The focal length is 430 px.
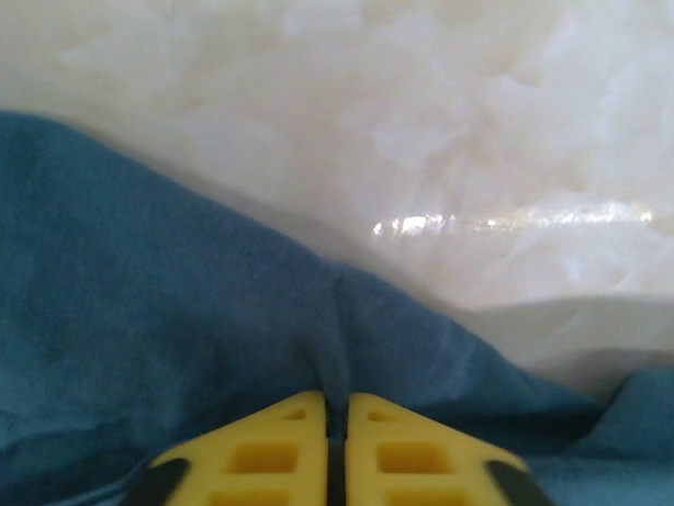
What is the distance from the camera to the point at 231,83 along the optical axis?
0.098m

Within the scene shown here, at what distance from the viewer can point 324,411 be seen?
0.081m

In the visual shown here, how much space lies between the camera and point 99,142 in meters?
0.098

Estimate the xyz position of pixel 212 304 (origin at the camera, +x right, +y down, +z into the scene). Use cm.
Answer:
(-2.9, 1.2, 10.1)

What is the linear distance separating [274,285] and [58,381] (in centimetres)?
5.5

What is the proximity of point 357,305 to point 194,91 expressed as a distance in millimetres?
62

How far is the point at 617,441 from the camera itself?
3.90 inches

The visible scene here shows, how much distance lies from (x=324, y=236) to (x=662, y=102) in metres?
0.086

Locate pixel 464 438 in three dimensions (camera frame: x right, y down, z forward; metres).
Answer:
(0.021, 0.031, 0.071)

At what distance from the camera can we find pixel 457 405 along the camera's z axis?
10.4cm

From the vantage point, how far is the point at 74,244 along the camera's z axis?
9.8 centimetres

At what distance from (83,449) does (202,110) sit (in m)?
0.087

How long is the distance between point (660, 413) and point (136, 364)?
0.123 m

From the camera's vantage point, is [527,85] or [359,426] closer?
[359,426]

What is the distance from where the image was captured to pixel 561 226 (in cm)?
10.6

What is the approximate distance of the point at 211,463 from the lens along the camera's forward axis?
0.207ft

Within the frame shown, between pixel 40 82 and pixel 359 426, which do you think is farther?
pixel 40 82

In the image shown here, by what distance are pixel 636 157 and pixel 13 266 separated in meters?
0.148

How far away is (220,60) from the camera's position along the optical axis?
97 mm

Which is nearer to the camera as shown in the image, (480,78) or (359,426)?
(359,426)

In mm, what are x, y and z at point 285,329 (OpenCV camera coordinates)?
(-12, 18, 102)
